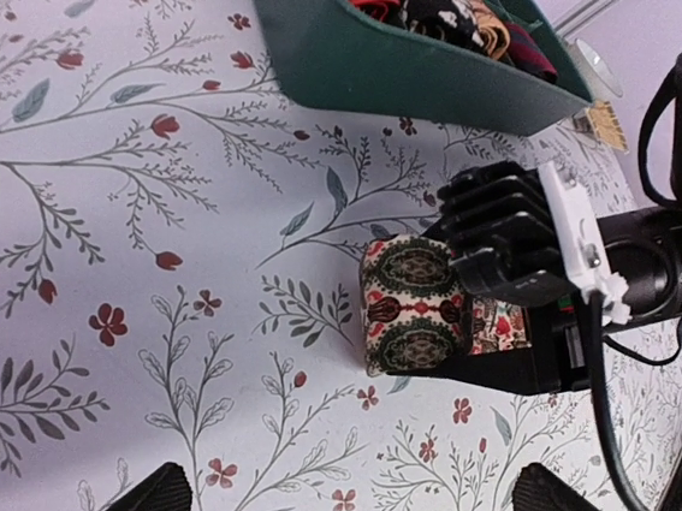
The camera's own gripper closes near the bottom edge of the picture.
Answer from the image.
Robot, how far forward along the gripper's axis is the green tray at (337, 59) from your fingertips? About 163 mm.
